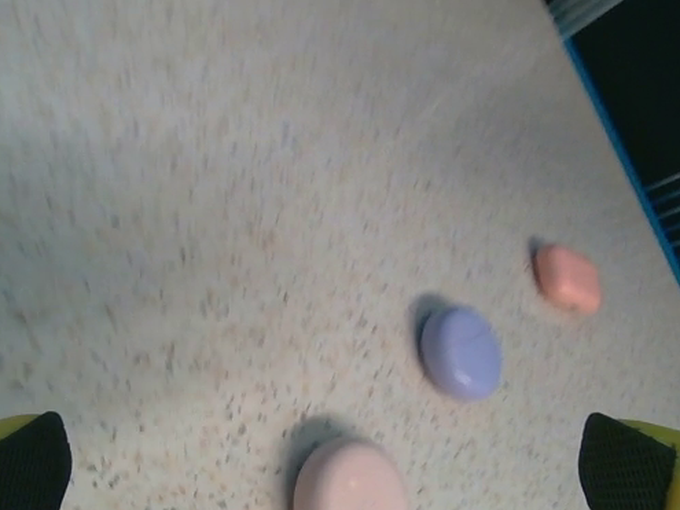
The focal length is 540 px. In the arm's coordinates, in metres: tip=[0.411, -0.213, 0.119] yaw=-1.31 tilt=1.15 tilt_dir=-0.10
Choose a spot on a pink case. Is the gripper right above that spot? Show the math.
Pink case: at (569, 283)
Spot straight below the gripper: (117, 498)
Gap right in the image: about 0.275 m
Gap up in the image: about 0.154 m
Image right, in the arm's axes = (cos(yaw), sin(yaw)) = (cos(-1.31), sin(-1.31)) = (0.258, -0.966)
Image up, in the arm's axes = (-sin(yaw), cos(yaw)) = (0.966, 0.258)
Move = gap right * image right + gap up * image up = 0.275 * (0.258, -0.966) + 0.154 * (0.966, 0.258) = (0.220, -0.226) m
Target = tip + move = (0.411, -0.213) + (0.220, -0.226) = (0.631, -0.439) m
Distance to move = sqrt(0.220^2 + (-0.226)^2) = 0.315 m
Lined up (within 0.02 m)? 0.315 >= 0.02, so no
